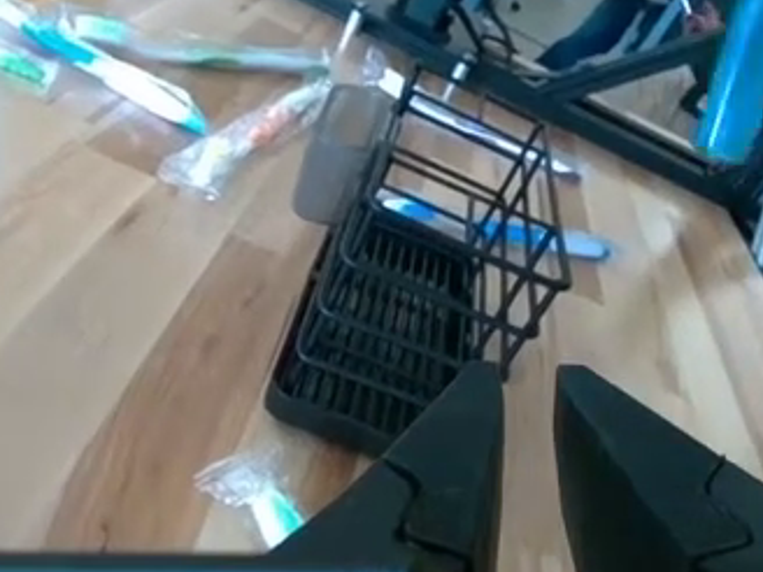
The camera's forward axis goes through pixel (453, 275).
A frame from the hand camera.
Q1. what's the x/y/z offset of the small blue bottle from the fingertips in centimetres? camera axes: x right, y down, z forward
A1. (10.6, -11.0, 17.3)

